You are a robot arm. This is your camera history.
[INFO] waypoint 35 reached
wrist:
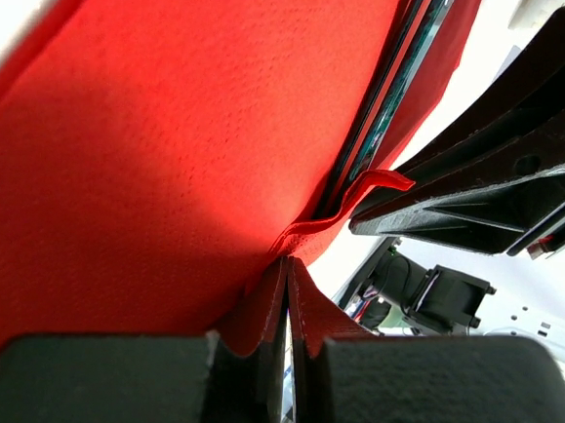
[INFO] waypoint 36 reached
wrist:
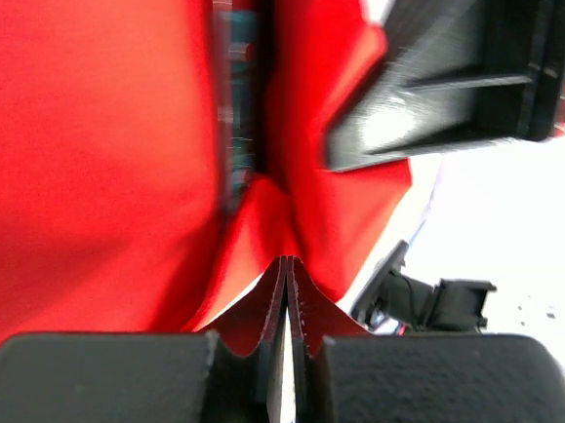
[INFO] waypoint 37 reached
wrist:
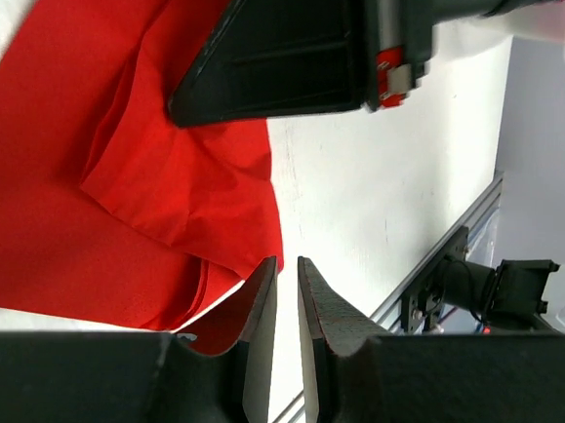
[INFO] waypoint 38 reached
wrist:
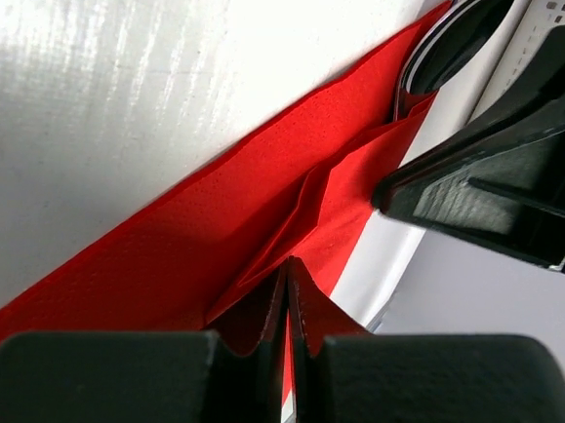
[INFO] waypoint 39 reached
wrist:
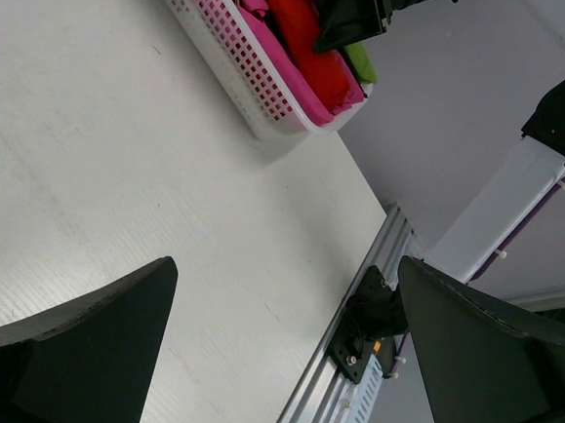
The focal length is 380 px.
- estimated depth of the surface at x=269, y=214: 510 millimetres
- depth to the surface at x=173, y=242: 388 millimetres
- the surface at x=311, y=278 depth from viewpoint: 532 millimetres
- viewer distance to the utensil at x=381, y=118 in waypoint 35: 139 millimetres
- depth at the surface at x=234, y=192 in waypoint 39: 476 millimetres
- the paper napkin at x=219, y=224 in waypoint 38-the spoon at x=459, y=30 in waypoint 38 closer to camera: the paper napkin
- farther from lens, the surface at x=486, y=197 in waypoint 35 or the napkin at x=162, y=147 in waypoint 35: the surface at x=486, y=197 in waypoint 35
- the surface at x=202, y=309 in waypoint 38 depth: 116 millimetres
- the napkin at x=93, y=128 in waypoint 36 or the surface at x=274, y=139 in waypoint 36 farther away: the surface at x=274, y=139 in waypoint 36
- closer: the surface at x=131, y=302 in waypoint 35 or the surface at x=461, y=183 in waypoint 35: the surface at x=131, y=302 in waypoint 35
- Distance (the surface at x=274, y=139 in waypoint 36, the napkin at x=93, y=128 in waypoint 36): 72 millimetres
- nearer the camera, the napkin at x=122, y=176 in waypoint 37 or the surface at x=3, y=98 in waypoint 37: the surface at x=3, y=98 in waypoint 37
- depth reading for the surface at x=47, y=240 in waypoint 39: 304 millimetres
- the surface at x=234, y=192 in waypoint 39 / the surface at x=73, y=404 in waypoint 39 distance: 401 millimetres
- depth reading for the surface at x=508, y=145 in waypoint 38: 152 millimetres
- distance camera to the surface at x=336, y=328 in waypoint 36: 82 millimetres
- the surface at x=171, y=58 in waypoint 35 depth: 61 millimetres
